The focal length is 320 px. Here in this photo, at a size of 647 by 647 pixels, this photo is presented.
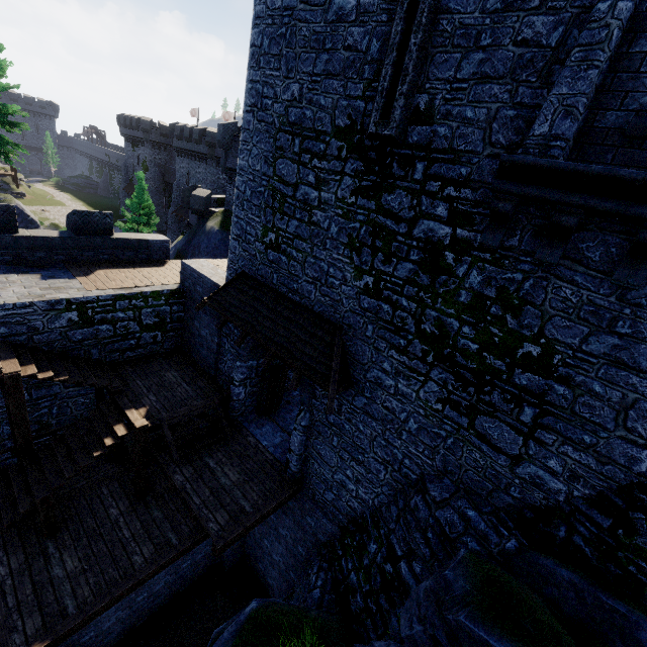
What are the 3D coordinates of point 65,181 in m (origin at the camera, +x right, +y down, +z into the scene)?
(-60.53, -33.29, 75.81)

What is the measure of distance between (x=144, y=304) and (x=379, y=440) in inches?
385

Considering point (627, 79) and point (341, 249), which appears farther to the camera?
point (341, 249)

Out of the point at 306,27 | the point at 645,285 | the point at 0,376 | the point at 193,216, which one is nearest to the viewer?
the point at 645,285

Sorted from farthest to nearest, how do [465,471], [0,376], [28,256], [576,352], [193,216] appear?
1. [193,216]
2. [28,256]
3. [0,376]
4. [465,471]
5. [576,352]

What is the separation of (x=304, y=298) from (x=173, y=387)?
648cm

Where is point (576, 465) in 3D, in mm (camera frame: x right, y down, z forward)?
(4241, 2379, 5418)

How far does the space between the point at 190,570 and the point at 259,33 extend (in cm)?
1754

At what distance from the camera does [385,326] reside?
7.39m

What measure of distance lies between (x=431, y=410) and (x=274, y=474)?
596cm

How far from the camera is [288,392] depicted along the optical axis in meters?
14.4

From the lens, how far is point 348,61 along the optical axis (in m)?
6.91

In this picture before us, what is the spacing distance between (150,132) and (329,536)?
2497 inches

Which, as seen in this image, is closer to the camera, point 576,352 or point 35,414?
point 576,352

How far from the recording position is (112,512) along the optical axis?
413 inches

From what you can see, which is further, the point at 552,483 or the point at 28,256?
the point at 28,256

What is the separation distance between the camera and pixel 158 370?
12.5 metres

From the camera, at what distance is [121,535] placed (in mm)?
9945

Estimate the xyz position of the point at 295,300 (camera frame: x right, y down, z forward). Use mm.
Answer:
(-790, -646, 9188)

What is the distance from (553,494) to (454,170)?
6.06 meters

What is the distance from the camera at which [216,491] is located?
30.9 feet

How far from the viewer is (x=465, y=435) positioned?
21.6 ft

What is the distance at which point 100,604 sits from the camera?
8383mm
